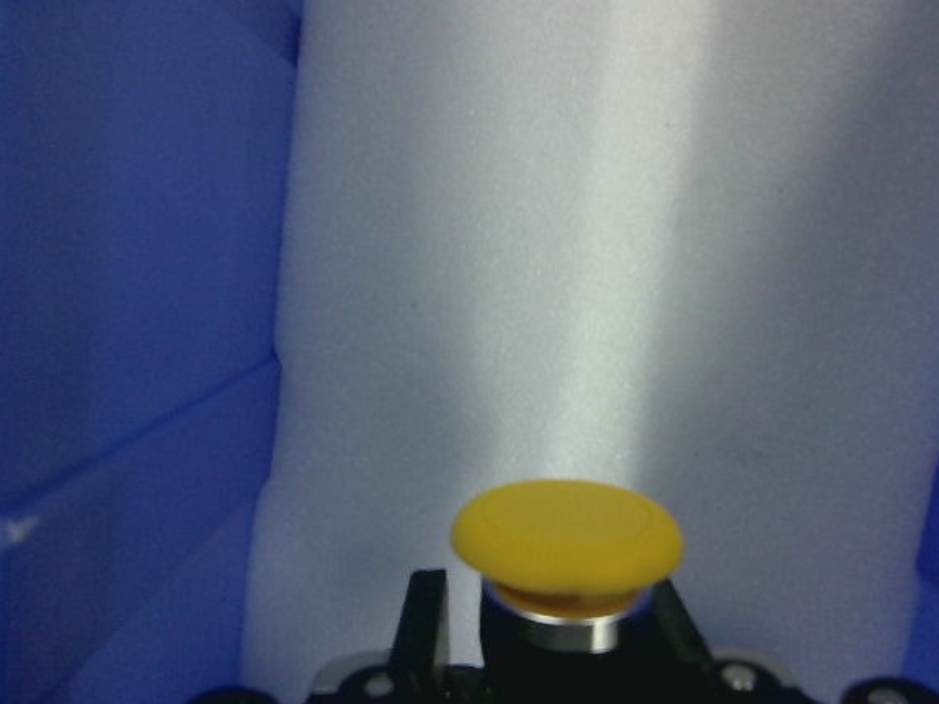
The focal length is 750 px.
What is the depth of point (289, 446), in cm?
21.0
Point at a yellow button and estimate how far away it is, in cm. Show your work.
Pixel: (560, 539)
Edge pixels: (455, 523), (680, 560)
Apparent span = √((680 − 455)² + (560 − 523)²) = 228 px
Actual span ≈ 4.4 cm
Distance = focal length × actual span ÷ apparent span = 750 × 4.4 ÷ 228 = 14.5 cm
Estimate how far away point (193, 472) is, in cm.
15.9
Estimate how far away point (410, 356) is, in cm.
20.5
